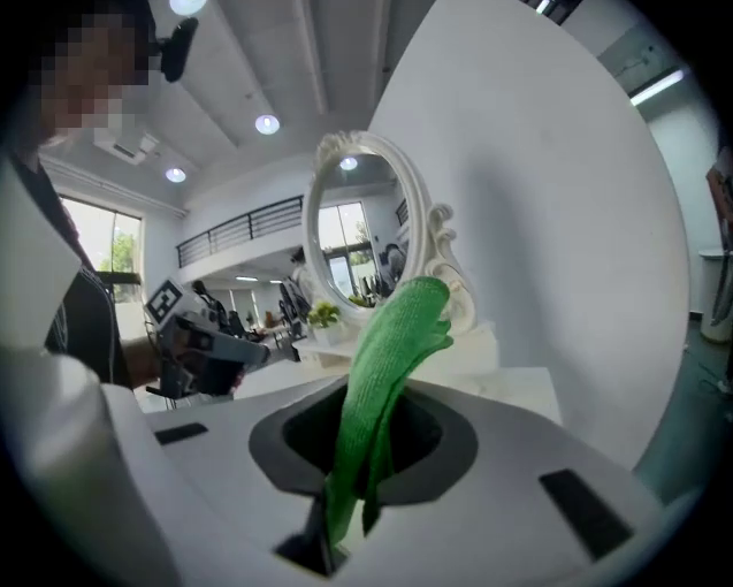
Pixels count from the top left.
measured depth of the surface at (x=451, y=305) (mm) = 385
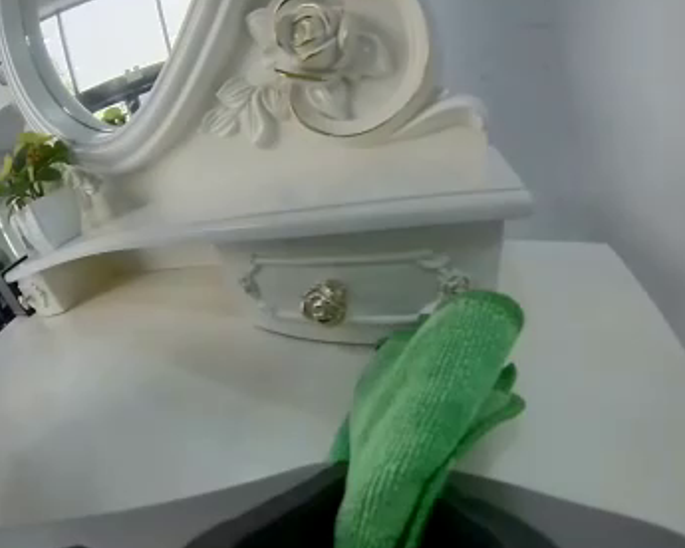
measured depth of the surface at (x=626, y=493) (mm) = 66
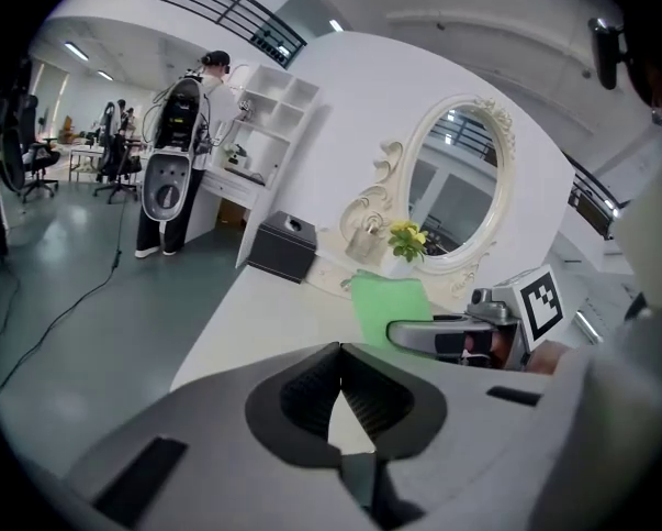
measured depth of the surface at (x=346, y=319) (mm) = 337
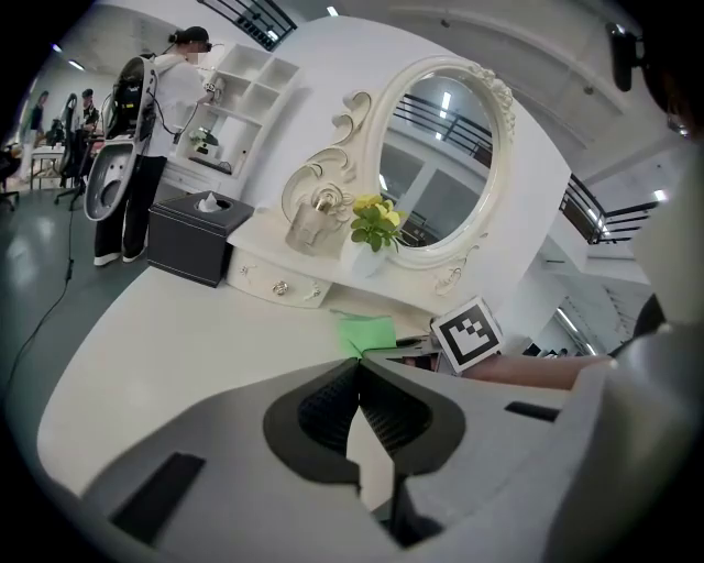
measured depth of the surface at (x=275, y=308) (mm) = 261
